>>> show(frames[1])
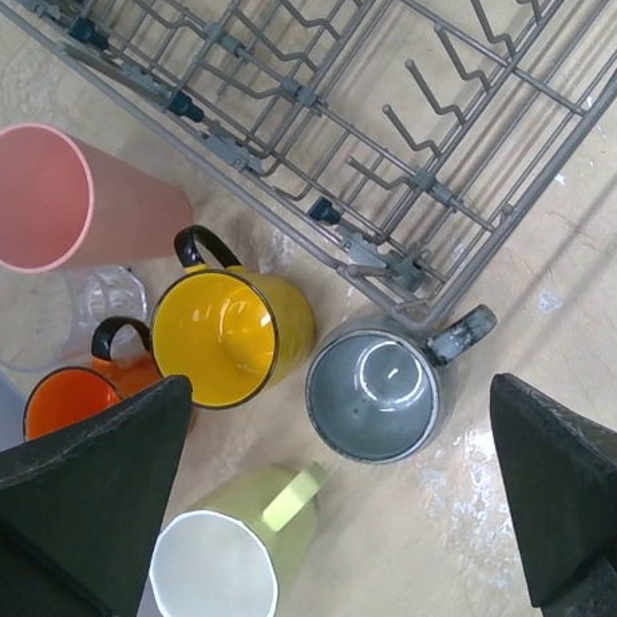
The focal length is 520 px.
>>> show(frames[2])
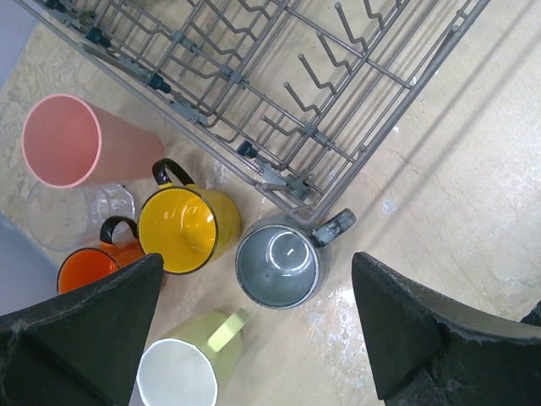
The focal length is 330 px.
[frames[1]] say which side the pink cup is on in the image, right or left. left
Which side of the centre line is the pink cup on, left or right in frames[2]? left
